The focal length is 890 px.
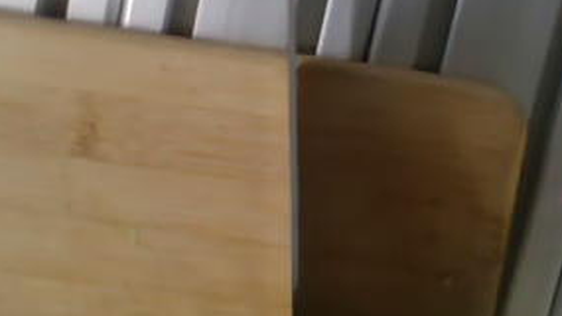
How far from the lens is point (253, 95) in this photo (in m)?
0.269

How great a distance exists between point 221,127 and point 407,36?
2.53 inches

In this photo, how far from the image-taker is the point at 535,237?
0.287 metres

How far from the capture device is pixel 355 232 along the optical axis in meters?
0.277

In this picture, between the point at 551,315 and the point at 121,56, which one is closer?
the point at 121,56

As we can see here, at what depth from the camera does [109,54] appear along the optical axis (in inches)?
10.54

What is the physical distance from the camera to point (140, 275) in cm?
28.1

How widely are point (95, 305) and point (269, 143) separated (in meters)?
0.075

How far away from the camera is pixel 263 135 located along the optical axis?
0.271 metres

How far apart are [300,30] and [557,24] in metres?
0.080

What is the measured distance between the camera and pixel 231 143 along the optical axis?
27.2 centimetres

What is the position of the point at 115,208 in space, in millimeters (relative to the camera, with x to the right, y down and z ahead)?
(-51, 15, 277)

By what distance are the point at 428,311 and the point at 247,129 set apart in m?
0.081

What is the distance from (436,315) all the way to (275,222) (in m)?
0.060

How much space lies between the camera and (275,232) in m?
0.277

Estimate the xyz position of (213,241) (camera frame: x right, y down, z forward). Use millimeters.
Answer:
(-21, 26, 278)

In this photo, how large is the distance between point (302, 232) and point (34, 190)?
3.27 inches

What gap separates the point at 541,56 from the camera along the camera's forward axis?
0.903 feet

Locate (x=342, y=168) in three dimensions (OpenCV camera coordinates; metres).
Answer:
(0.019, 0.003, 0.274)
